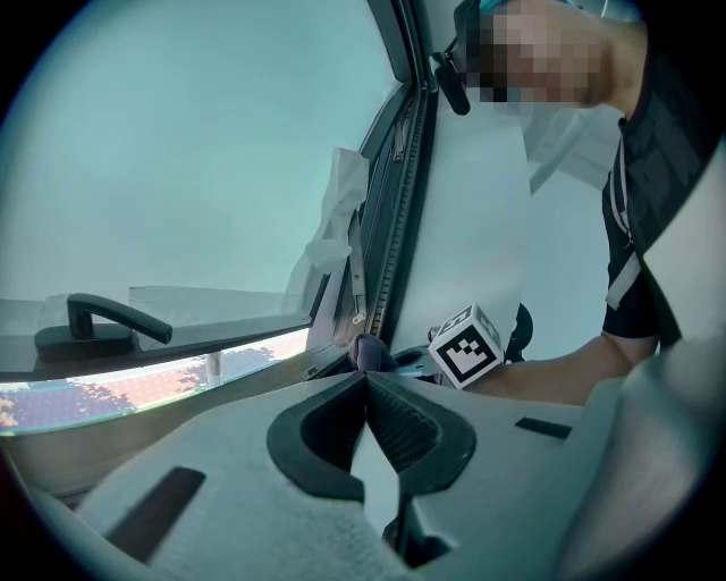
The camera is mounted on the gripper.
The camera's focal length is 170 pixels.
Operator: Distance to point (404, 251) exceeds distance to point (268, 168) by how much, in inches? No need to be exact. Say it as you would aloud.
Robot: Seven inches.
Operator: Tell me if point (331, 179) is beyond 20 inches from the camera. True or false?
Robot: False.
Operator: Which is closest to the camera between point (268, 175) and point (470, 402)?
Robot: Point (470, 402).
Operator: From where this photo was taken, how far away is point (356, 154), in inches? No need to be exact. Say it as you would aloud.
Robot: Thirteen inches.
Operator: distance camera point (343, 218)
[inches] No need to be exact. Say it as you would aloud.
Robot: Thirteen inches.
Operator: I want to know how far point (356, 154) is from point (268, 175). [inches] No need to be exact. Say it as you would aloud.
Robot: Eight inches.
